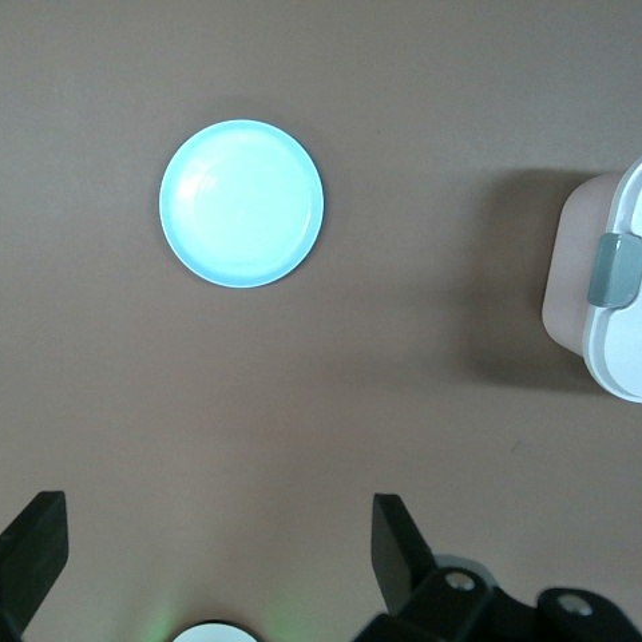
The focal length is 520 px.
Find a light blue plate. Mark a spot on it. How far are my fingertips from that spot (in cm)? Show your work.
Where the fingertips would meet: pixel (219, 522), depth ≈ 16.4 cm
Light blue plate: pixel (242, 201), depth ≈ 59.4 cm
Ahead = object depth − fingertip depth = 59.4 − 16.4 = 43.0 cm
Right of the fingertips ≈ 0.0 cm
Down from the fingertips ≈ -20.6 cm
Distance = √(ahead² + right² + down²) = √(43.0² + 0.0² + (-20.6)²) = 47.7 cm
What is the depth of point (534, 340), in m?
0.622
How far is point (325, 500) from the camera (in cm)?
67.3
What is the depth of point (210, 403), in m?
0.651
